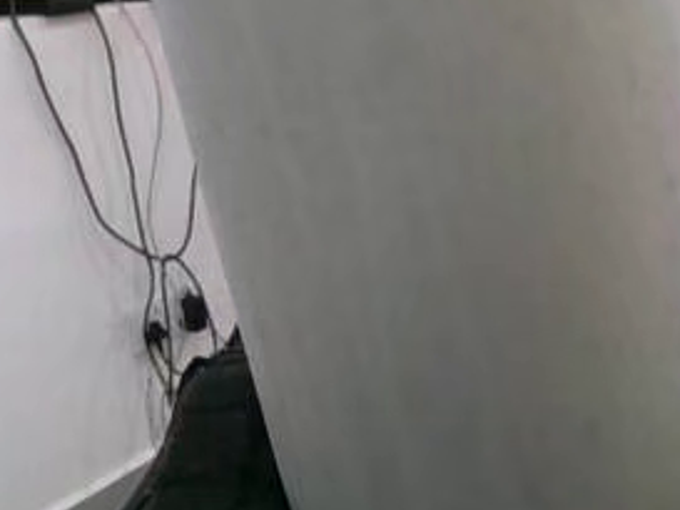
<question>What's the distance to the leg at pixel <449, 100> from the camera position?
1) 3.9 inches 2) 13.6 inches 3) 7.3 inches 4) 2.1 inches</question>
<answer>4)</answer>
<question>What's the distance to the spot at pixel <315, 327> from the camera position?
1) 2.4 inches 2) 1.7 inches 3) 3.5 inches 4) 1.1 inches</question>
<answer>1)</answer>
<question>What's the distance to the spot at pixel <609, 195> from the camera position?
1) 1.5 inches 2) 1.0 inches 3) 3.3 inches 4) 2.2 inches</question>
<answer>4)</answer>
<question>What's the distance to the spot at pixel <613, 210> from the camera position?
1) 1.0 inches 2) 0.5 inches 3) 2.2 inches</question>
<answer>3)</answer>
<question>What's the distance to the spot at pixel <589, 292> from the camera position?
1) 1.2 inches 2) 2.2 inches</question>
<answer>2)</answer>
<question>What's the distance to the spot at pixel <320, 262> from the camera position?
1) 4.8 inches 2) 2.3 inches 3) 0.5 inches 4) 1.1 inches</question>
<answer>2)</answer>
